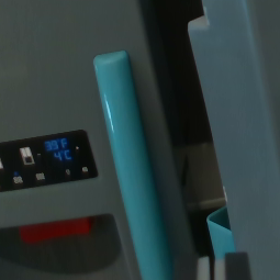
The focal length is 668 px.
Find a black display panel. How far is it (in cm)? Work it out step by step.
Location: (13, 165)
Edge pixels: (10, 141), (17, 189)
Size in the image = √((17 − 10)² + (189 − 141)²) = 49 px
True size ≈ 2.7 cm
Depth = focal length × true size ÷ size in the image = 668 × 2.7 ÷ 49 = 36.8 cm
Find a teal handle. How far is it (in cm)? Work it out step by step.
Location: (133, 174)
Edge pixels: (119, 185), (153, 178)
Size in the image = √((153 − 119)² + (185 − 178)²) = 35 px
True size ≈ 1.8 cm
Depth = focal length × true size ÷ size in the image = 668 × 1.8 ÷ 35 = 34.4 cm
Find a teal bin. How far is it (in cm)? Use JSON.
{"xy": [220, 228], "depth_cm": 32.0}
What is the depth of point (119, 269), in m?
0.407
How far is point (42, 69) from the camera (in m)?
0.348
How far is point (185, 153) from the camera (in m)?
0.383
